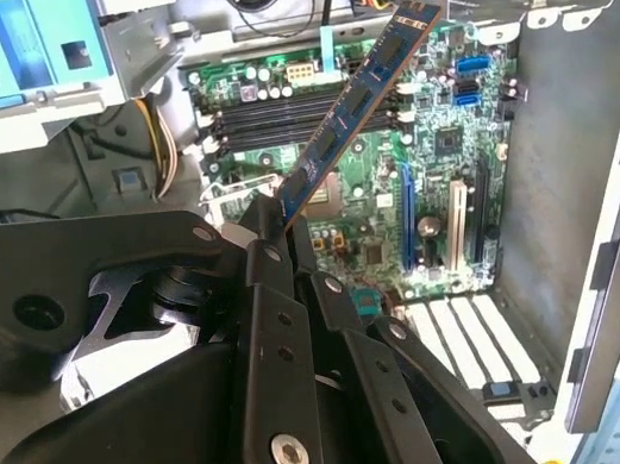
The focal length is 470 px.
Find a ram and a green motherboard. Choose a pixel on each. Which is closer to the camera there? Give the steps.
Ram: pixel (354, 104), depth ≈ 14.0 cm
Green motherboard: pixel (438, 132), depth ≈ 37.0 cm
Comparison: 14.0 < 37.0
Closer to the camera: ram
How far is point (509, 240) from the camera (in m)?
0.406
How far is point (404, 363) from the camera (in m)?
0.106
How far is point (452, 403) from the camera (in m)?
0.096
